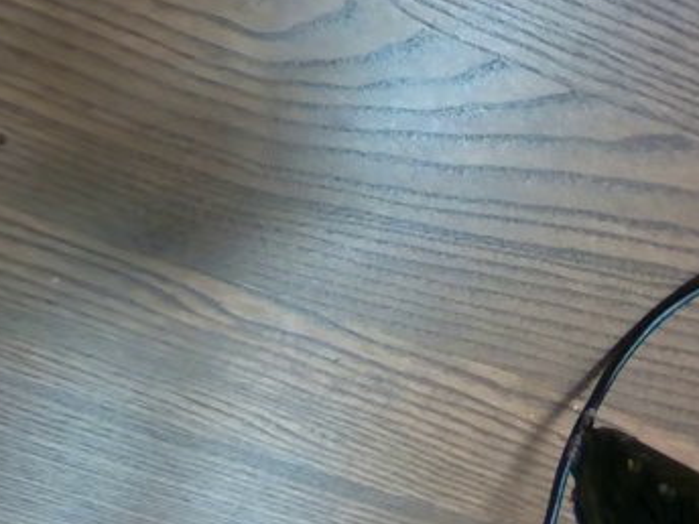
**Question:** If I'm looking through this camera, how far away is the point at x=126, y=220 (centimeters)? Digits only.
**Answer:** 25.3

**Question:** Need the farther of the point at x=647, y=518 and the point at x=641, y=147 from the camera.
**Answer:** point at x=641, y=147

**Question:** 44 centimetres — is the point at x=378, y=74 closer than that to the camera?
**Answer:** Yes.

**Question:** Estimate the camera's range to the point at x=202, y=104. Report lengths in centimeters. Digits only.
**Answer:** 24.4

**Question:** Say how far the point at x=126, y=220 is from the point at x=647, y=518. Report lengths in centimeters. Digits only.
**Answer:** 21.3

